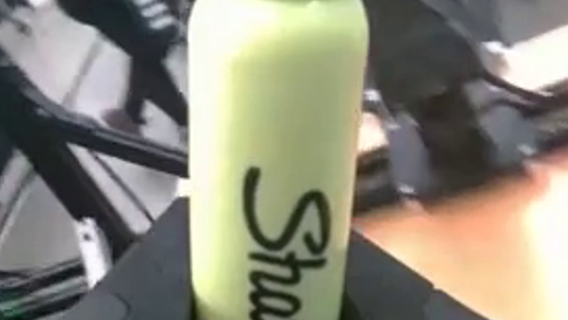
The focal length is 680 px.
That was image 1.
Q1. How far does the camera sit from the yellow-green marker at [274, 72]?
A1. 2.5 in

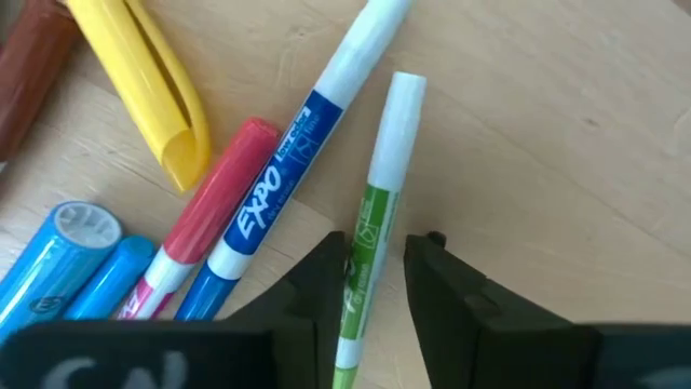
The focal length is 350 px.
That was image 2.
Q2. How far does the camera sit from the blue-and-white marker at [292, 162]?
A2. 3.7 in

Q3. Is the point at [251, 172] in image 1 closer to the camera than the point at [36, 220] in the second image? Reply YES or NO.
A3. YES

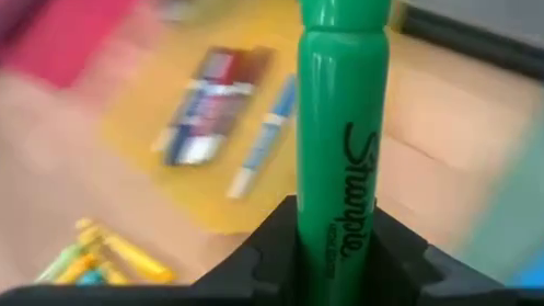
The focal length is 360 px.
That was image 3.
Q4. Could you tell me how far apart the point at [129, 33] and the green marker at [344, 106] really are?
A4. 19.5 in

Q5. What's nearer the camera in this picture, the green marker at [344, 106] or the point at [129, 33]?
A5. the green marker at [344, 106]

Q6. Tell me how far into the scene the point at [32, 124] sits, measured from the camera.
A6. 19.1 in

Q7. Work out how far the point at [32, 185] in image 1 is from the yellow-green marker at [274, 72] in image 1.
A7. 126.8 in

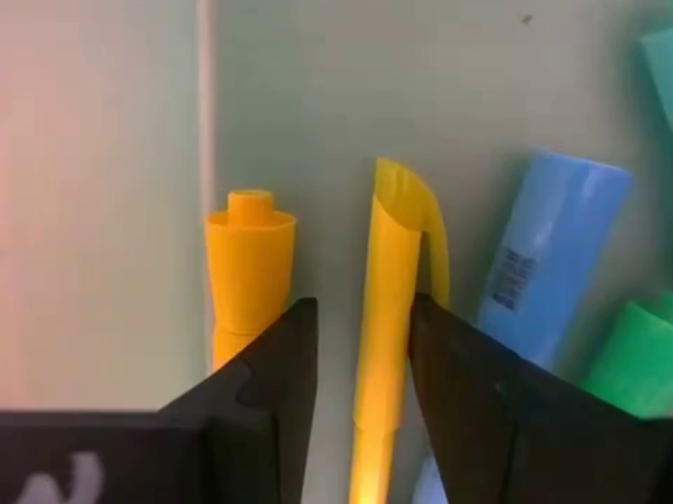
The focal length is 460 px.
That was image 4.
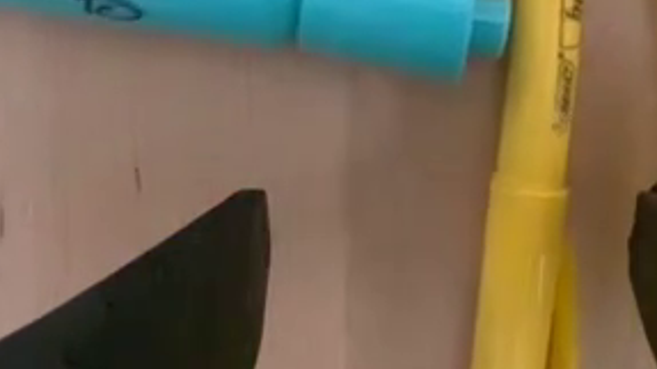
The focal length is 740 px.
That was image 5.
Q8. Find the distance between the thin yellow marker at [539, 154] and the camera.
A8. 4.1 in

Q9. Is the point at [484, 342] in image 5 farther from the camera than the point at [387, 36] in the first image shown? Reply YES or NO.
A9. NO

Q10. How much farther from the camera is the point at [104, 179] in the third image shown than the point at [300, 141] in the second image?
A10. 12.2 in

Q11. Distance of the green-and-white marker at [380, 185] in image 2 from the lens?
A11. 3.9 in

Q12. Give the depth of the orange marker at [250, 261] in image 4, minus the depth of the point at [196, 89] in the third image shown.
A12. -11.9 in

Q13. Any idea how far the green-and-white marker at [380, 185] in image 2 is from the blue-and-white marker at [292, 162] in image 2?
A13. 1.0 in

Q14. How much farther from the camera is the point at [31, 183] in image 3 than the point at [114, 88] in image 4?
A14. 14.0 in

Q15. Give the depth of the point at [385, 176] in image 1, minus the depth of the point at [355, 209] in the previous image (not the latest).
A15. 23.1 in

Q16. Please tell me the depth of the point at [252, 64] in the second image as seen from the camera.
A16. 3.7 in

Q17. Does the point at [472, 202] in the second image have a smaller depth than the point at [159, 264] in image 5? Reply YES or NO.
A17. NO

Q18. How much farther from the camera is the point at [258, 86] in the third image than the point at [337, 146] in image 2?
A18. 10.7 in

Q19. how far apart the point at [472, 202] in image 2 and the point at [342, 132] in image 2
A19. 1.8 in

